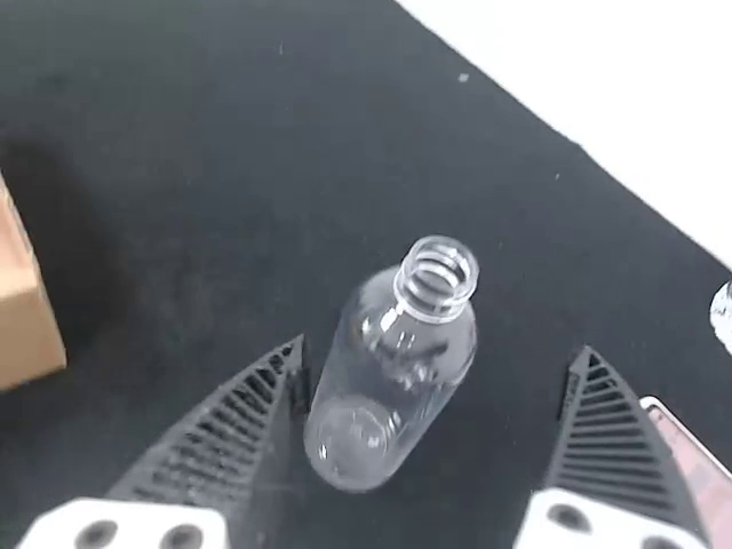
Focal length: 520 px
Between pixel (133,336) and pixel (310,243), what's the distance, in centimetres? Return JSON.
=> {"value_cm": 10.3}
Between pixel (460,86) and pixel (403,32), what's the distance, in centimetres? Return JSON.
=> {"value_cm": 7.6}
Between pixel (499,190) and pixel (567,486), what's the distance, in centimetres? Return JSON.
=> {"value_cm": 29.1}
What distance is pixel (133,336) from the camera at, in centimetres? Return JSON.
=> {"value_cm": 24.3}
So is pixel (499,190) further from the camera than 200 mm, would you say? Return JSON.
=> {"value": true}
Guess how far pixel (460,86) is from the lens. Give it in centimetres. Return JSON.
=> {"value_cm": 40.9}
